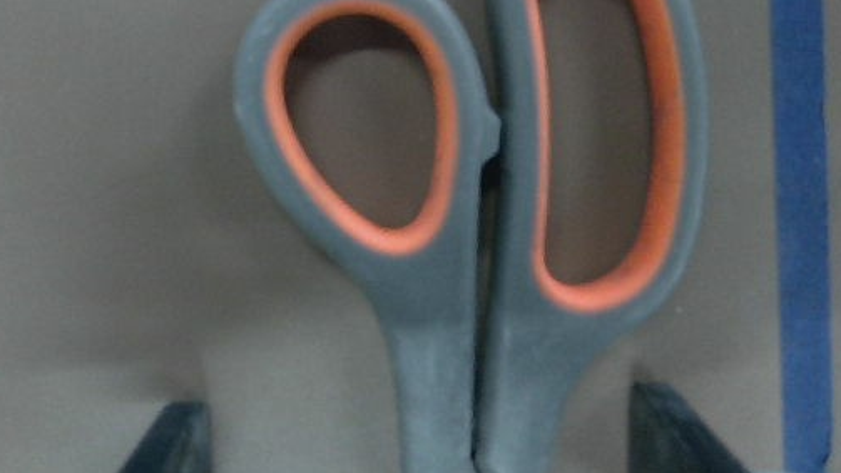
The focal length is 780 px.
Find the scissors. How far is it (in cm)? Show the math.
Position in the image: (484, 386)
Edges: (352, 276), (704, 117)
Span in the image = √((704 - 352)² + (276 - 117)²) = 386 px
Real span ≈ 6.8 cm
Distance = focal length · real span / span in the image = 780 · 6.8 / 386 = 13.7 cm
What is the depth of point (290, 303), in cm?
14.0
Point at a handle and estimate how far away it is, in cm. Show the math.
Position in the image: (550, 325)
Edges: (500, 205), (699, 210)
Span in the image = √((699 - 500)² + (210 - 205)²) = 199 px
Real span ≈ 3.6 cm
Distance = focal length · real span / span in the image = 780 · 3.6 / 199 = 14.1 cm
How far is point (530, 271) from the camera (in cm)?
13.1
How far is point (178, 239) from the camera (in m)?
0.138
